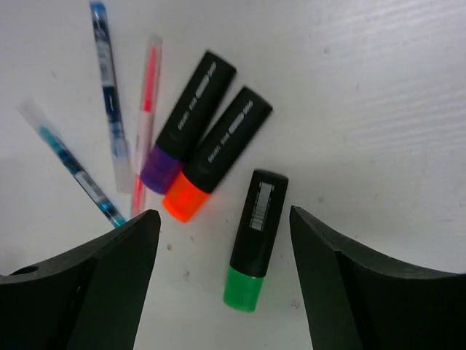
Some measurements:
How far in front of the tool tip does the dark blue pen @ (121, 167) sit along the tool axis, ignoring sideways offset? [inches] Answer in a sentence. In the gripper's forward direction, the gap from the tips to the dark blue pen @ (121, 167) measures 3.1 inches.
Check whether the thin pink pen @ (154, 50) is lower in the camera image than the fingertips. No.
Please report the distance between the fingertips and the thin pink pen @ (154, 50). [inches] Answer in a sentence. The separation between the fingertips and the thin pink pen @ (154, 50) measures 5.2 inches.
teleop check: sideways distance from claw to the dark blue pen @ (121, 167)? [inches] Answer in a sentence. The off-center distance of the dark blue pen @ (121, 167) from the gripper centerline is 3.4 inches to the left.
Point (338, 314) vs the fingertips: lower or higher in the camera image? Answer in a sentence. Point (338, 314) is lower in the camera image.
